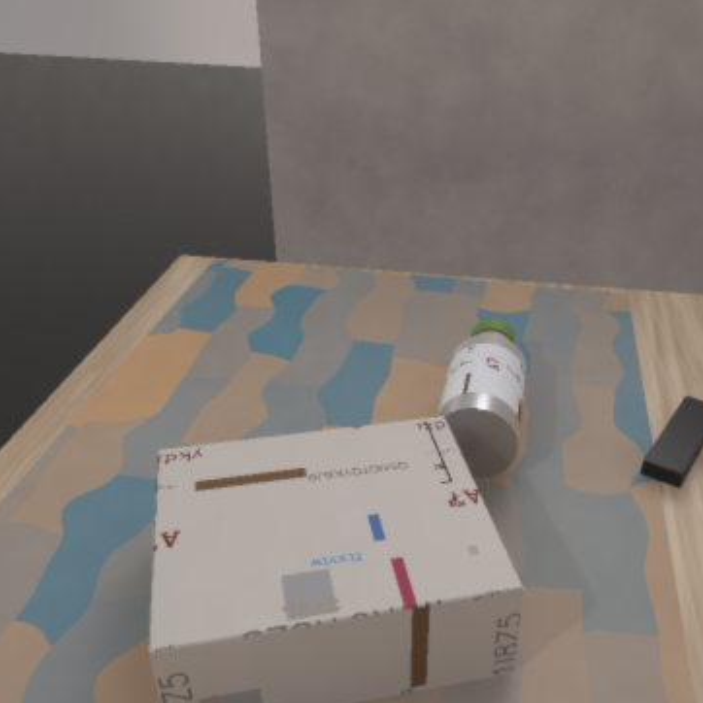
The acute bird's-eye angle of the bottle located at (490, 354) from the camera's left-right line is 77°.
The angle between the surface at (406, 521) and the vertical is 90°.
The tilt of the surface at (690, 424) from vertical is 90°.
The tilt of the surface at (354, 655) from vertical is 0°.
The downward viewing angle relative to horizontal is 30°.
